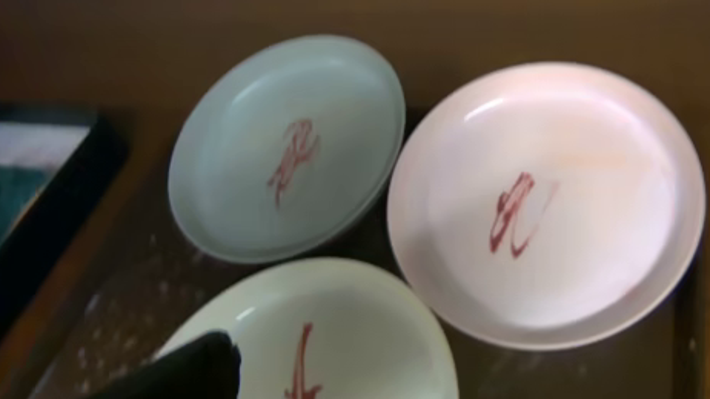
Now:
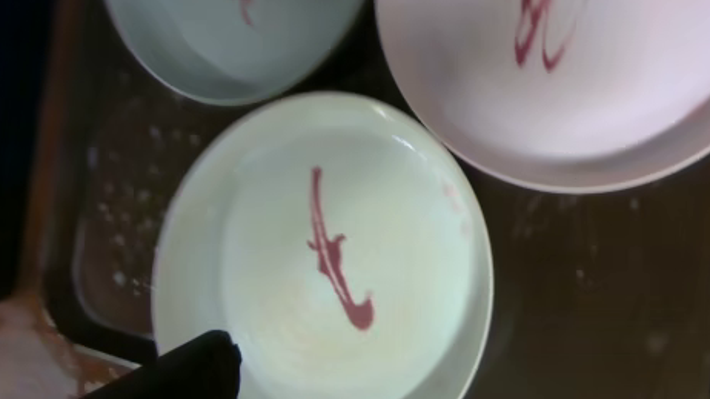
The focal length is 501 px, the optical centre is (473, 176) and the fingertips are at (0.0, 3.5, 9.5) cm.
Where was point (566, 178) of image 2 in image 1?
[527, 338]
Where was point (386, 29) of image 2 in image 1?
[392, 214]
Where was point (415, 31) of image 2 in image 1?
[414, 220]
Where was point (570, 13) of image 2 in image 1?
[533, 217]
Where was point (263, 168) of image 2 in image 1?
[261, 318]
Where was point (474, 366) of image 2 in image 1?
out of view
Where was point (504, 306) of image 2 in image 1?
out of view
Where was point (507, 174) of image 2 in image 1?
[480, 332]
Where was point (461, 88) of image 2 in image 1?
[446, 266]
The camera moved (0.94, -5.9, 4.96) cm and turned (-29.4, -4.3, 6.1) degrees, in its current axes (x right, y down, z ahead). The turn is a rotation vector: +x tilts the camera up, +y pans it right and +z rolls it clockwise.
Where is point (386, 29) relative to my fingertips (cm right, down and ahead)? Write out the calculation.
In image 1: (392, 214)
Lens distortion: small
Corrected for the turn = (392, 214) rotated by (29.4, 4.3, -6.1) degrees = (415, -49)
Parallax in y = -49 - 29 = -78 px
Pixels from centre = -49 - 176 = -225 px
Depth = (focal length · move down - pixels from centre · move ahead) / parallax = (501 · (-5.9) - (-225) · 4.96) / (-78) = (-2955.9 - (-1116)) / (-78) = -1839.9 / (-78) = 23.6 cm
Right of the camera = (x - centre x) · depth / focal length = (386 - 473) · 23.6 / 501 = -4.1 cm
Down from the camera = (y - centre y) · depth / focal length = (29 - 176) · 23.6 / 501 = -6.9 cm
From the fingertips = (right, down, depth) - fingertips = (-4.1, -6.9, 23.6) - (0.0, 3.5, 9.5) = (-4.1, -10.4, 14.1) cm
Between the fingers? no
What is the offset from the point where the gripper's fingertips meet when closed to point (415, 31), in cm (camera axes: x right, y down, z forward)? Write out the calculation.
In image 1: (414, 220)
Lens distortion: small
Corrected for the turn = (414, 220) rotated by (29.4, 4.3, -6.1) degrees = (440, -45)
Parallax in y = -45 - 31 = -76 px
Pixels from centre = -45 - 176 = -221 px
Depth = (focal length · move down - pixels from centre · move ahead) / parallax = (501 · (-5.9) - (-221) · 4.96) / (-76) = (-2955.9 - (-1096.16)) / (-76) = -1859.74 / (-76) = 24.5 cm
Right of the camera = (x - centre x) · depth / focal length = (415 - 473) · 24.5 / 501 = -2.8 cm
Down from the camera = (y - centre y) · depth / focal length = (31 - 176) · 24.5 / 501 = -7.1 cm
From the fingertips = (right, down, depth) - fingertips = (-2.8, -7.1, 24.5) - (0.0, 3.5, 9.5) = (-2.8, -10.6, 15.0) cm
Between the fingers? no
